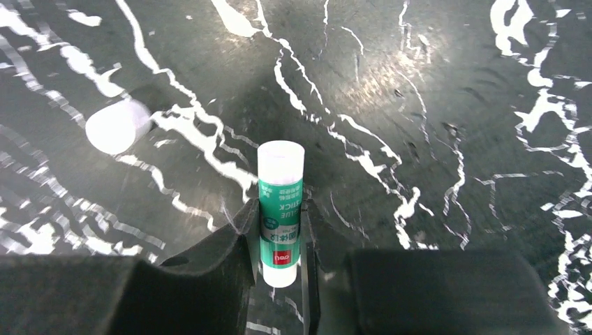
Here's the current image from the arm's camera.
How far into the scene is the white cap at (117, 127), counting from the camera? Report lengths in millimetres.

135

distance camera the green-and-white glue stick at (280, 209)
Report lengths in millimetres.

131

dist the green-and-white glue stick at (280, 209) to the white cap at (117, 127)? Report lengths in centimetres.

8.2

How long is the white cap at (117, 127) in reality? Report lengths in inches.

1.1

